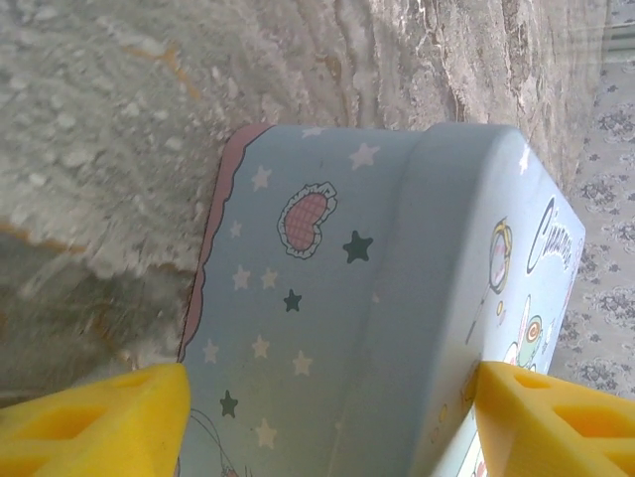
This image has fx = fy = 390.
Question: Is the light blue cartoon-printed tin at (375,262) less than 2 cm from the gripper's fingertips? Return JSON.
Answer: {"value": false}

